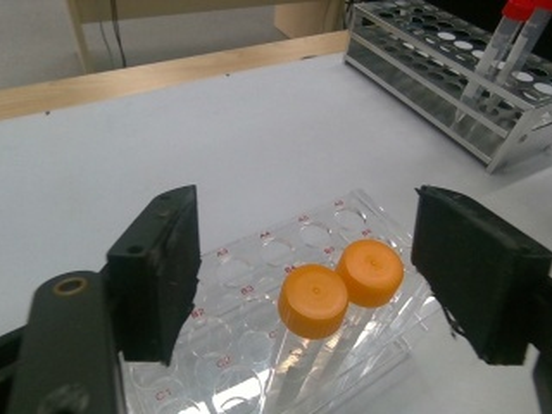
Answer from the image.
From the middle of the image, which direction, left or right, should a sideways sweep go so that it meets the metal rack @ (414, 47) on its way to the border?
Right
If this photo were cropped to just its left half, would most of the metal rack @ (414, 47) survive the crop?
No
